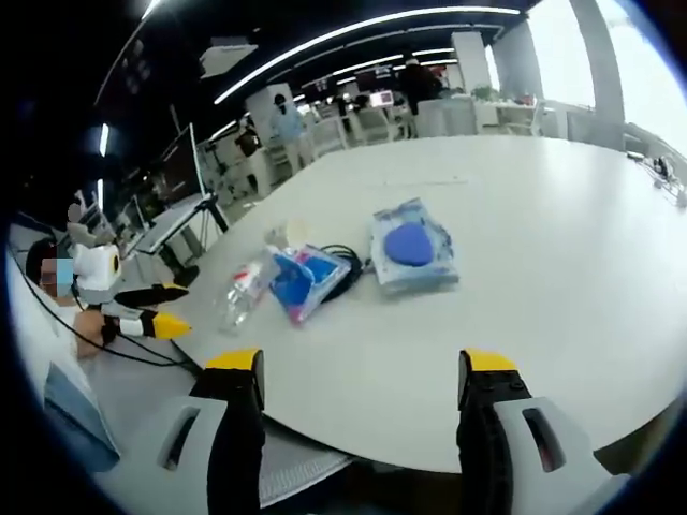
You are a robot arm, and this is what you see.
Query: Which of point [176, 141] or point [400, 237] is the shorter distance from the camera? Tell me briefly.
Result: For point [176, 141] versus point [400, 237], closer to the camera is point [400, 237].
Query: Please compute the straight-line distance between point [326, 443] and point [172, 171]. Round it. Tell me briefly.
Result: The distance separating point [326, 443] and point [172, 171] is roughly 92 centimetres.
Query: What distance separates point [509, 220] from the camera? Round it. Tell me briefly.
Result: From the lens, point [509, 220] is about 35 centimetres away.
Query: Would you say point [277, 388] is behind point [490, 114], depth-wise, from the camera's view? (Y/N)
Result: N
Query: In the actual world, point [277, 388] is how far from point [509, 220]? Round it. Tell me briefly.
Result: Point [509, 220] lies at a distance from point [277, 388] of about 46 centimetres.
